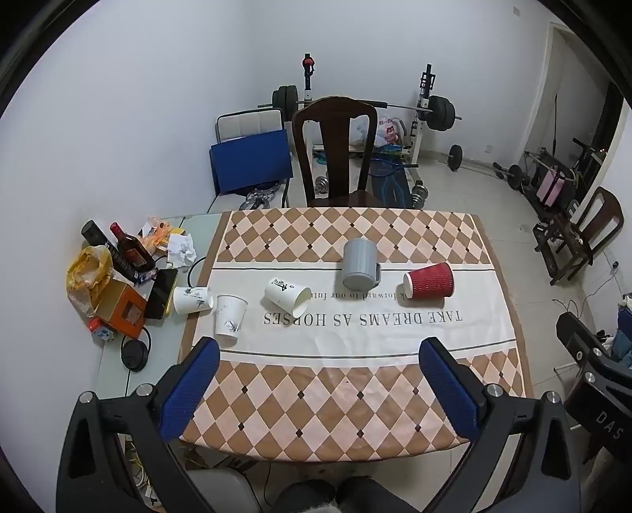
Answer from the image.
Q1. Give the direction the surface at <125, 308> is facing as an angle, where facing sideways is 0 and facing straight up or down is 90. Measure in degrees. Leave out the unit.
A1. 1

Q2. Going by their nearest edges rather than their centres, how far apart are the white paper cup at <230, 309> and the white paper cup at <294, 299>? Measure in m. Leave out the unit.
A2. 0.045

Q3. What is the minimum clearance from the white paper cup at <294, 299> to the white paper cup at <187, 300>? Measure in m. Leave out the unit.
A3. 0.133

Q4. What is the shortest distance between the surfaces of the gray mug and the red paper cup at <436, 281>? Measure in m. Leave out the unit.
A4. 0.056

